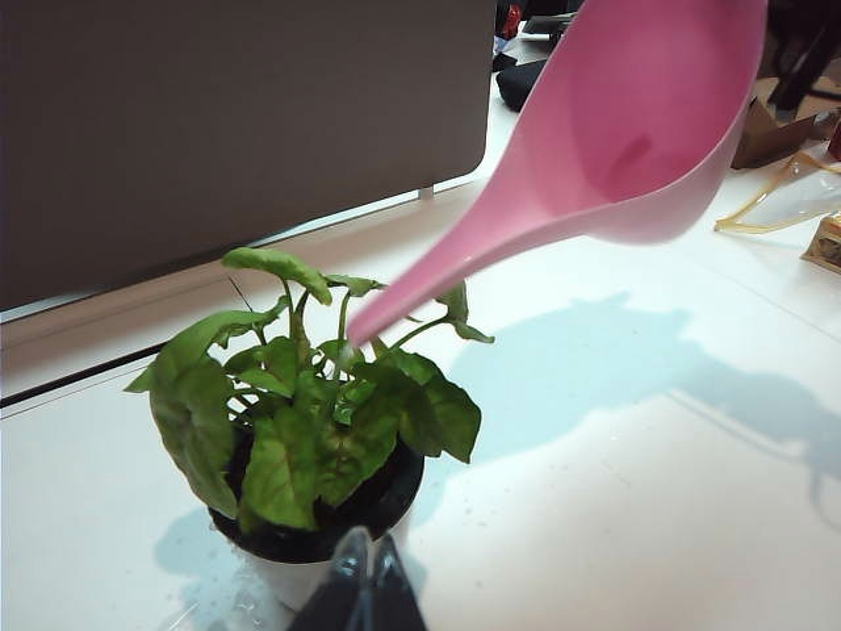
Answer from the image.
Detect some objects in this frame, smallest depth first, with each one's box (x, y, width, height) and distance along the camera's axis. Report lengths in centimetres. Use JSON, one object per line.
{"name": "green potted plant", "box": [126, 248, 367, 361], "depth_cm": 28.2}
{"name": "dark gray divider panel", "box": [0, 0, 494, 309], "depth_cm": 63.4}
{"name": "clear plastic bag", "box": [715, 152, 126, 82], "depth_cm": 93.3}
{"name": "brown cardboard box", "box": [732, 78, 106, 90], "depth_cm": 95.6}

